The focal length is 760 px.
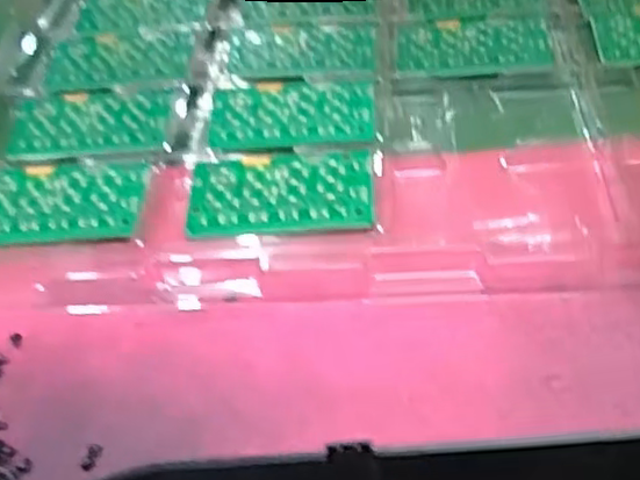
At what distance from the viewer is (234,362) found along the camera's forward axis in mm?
328

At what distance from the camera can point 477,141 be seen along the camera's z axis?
41.8cm

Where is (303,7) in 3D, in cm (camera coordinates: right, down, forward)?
(-1.1, -15.9, 52.5)

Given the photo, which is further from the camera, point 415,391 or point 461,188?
point 461,188

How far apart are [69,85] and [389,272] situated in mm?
258

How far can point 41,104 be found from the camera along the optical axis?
46.0cm

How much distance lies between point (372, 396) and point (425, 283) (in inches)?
2.41

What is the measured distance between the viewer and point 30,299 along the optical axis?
0.361 metres

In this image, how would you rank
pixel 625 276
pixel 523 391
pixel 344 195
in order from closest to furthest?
pixel 523 391
pixel 625 276
pixel 344 195

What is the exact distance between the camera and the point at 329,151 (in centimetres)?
39.6

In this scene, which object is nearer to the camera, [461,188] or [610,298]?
[610,298]

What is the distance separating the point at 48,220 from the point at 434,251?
0.195 meters

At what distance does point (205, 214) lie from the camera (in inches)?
15.16

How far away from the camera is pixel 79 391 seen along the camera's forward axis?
326 millimetres

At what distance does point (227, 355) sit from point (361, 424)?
69 mm

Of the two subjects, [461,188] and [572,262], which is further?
[461,188]

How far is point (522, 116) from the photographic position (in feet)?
1.408

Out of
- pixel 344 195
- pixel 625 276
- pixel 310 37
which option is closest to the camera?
pixel 625 276

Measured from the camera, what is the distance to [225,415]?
30.8 centimetres

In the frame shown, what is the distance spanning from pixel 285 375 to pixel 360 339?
0.117ft

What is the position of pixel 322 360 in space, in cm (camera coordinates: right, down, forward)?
(0.1, 5.1, 32.2)

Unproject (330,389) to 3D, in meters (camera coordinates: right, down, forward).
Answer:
(0.004, 0.062, 0.312)

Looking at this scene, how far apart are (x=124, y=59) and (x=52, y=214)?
0.143 m
